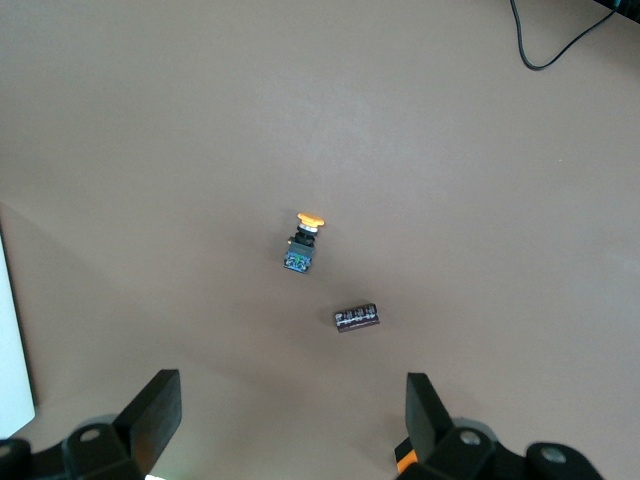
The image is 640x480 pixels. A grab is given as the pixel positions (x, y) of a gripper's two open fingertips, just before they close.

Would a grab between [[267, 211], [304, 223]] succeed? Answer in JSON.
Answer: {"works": false, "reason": "finger_hits_object"}

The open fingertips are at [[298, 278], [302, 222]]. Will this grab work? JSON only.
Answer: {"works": false, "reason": "finger_hits_object"}

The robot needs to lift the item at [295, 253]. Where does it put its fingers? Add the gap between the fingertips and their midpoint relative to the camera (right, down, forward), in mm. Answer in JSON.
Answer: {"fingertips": [[284, 235], [322, 247]], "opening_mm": 57, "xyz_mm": [-27, 0, 559]}

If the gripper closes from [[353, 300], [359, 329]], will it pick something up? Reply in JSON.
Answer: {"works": true}

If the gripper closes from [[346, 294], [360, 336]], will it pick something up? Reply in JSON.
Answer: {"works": true}

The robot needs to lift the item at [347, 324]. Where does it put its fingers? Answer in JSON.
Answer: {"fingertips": [[352, 299], [360, 330]]}

